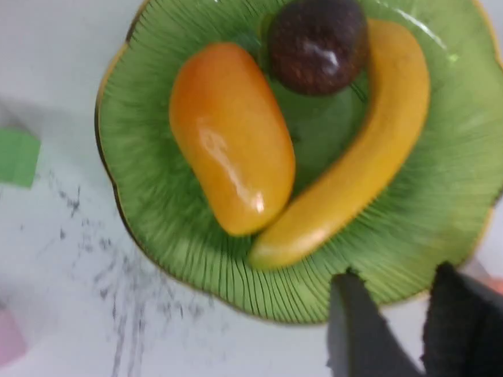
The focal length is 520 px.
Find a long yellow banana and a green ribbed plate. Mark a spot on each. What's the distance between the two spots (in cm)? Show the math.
Long yellow banana: pixel (325, 207), depth ≈ 29.7 cm
Green ribbed plate: pixel (419, 229), depth ≈ 32.0 cm
Difference across the image ≈ 6.5 cm
Depth difference = 32.0 - 29.7 = 2.3 cm
Straight-line distance = √(difference across the image² + depth difference²) = √(6.5² + 2.3²) = 6.9 cm
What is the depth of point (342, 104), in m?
0.337
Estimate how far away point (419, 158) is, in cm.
33.8
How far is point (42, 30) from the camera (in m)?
0.368
